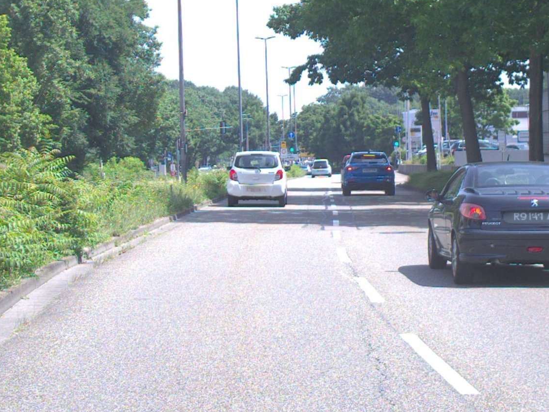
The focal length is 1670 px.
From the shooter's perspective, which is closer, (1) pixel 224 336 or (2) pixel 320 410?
(2) pixel 320 410

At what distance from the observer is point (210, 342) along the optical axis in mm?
13623

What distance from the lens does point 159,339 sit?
13696mm

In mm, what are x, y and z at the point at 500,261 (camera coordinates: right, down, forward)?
(2391, 578, 17805)

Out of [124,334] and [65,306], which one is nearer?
[124,334]

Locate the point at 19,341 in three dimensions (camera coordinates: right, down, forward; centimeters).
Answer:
(-207, 109, 1352)

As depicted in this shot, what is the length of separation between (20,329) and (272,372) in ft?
11.3

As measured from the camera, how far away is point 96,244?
73.6 ft

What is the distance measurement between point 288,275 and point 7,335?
708 centimetres

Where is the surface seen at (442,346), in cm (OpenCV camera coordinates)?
(133, 110, 1326)

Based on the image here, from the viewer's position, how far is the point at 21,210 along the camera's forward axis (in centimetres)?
1716

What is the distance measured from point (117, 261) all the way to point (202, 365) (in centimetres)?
1086

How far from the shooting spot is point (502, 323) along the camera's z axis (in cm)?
1512

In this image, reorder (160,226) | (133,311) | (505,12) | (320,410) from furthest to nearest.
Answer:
(505,12) → (160,226) → (133,311) → (320,410)

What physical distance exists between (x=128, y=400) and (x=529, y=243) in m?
8.04

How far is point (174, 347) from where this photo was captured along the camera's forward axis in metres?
13.1

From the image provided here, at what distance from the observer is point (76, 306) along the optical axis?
16547 millimetres

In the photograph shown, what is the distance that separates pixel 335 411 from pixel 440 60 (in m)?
43.5

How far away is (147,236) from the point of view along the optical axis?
2869cm

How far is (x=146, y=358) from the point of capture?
1247 cm

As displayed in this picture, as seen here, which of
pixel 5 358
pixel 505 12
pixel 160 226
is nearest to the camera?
pixel 5 358

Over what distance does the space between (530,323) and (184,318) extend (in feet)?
10.3

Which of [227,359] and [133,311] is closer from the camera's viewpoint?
[227,359]
